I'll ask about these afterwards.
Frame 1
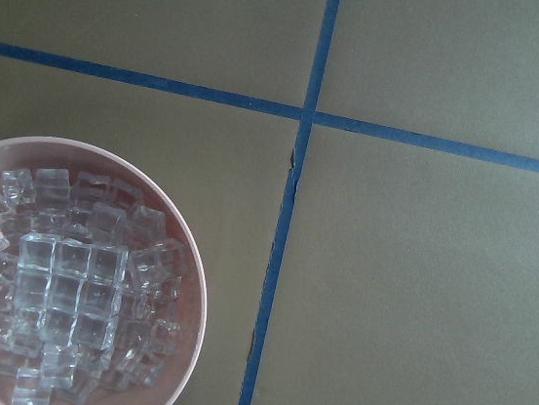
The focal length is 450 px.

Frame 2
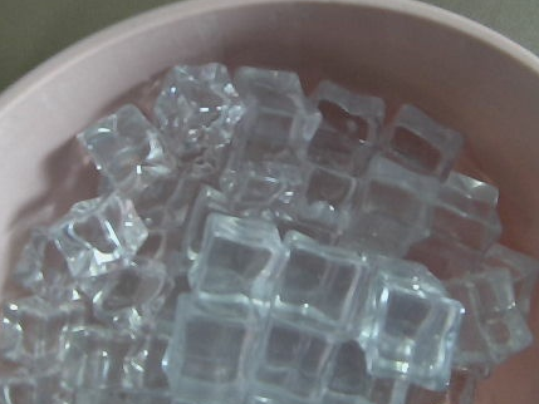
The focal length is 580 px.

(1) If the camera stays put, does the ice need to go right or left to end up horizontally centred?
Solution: Left.
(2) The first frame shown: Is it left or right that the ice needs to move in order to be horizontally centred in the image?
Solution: Right.
